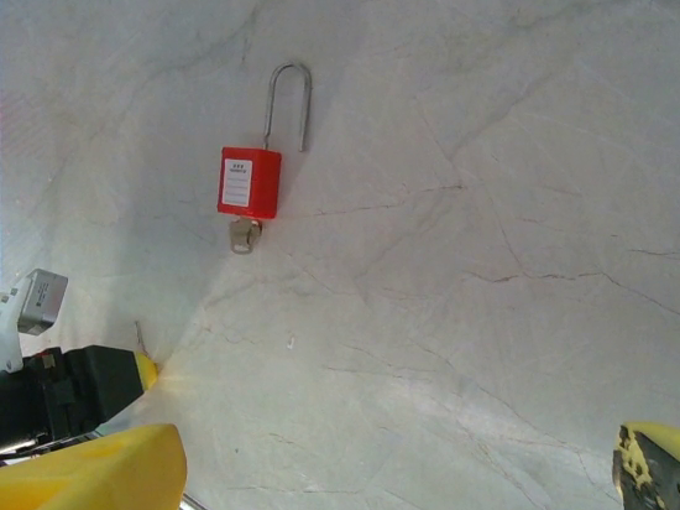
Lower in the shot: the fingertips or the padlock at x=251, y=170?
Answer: In the shot, the fingertips appear lower than the padlock at x=251, y=170.
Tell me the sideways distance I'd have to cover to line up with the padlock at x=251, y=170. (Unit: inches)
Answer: That's 3.6 in to the left.
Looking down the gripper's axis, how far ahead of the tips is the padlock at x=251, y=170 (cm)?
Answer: 24.1 cm from the fingertips.
